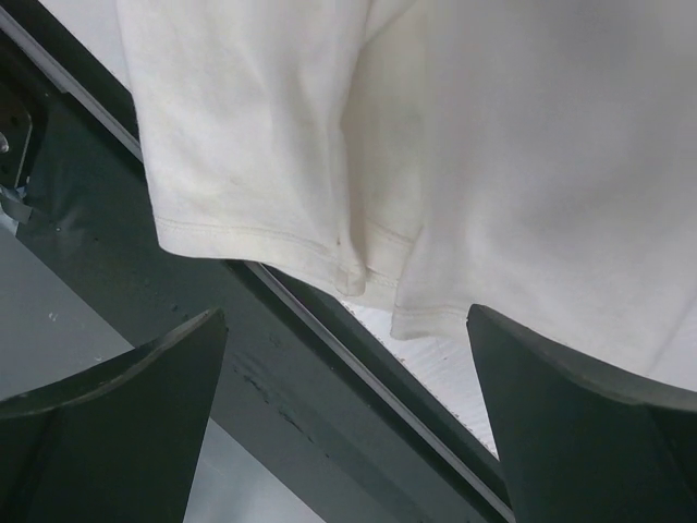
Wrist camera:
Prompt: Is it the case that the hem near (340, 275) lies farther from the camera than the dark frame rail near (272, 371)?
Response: No.

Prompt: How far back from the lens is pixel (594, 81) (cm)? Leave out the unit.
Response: 13.2

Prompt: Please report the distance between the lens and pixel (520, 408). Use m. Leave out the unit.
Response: 0.107

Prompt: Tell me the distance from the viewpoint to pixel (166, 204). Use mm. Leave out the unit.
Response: 208

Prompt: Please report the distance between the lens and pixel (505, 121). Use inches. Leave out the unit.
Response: 5.8

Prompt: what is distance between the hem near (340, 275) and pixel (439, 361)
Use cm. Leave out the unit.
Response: 6.6

